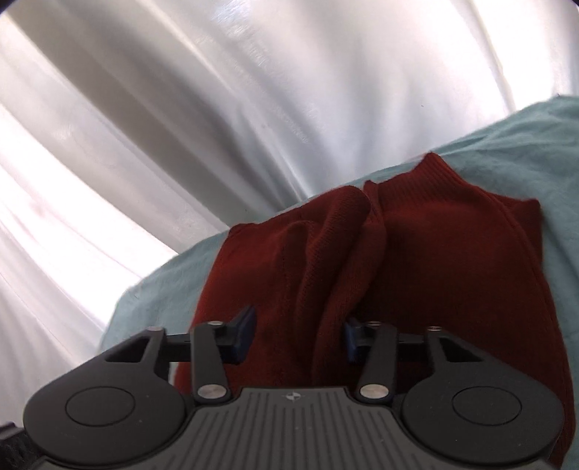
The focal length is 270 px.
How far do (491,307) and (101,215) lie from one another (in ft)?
2.10

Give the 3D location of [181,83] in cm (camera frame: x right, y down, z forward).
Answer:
(-13.8, -19.7, 29.7)

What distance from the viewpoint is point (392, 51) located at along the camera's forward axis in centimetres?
24.6

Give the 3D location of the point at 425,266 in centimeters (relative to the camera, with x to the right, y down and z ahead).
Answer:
(6.9, 1.5, 12.7)

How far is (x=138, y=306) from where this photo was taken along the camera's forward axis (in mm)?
507

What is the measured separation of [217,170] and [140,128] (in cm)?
12.7

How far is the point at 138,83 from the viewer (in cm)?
28.1

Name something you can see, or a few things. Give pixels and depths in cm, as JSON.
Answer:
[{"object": "red garment", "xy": [419, 261], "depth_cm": 13.0}]

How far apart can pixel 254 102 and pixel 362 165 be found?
169 millimetres

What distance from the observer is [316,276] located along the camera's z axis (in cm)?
13.2

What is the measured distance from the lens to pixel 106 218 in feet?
1.63

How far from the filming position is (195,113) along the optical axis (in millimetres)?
323

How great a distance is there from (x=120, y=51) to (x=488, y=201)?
0.41 metres

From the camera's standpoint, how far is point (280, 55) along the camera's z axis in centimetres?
27.1

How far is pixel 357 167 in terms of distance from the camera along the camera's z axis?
37.3cm

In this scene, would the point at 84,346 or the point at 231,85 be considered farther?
the point at 84,346

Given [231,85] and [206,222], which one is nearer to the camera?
[231,85]

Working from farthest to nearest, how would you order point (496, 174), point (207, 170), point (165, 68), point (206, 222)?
point (206, 222) → point (207, 170) → point (165, 68) → point (496, 174)
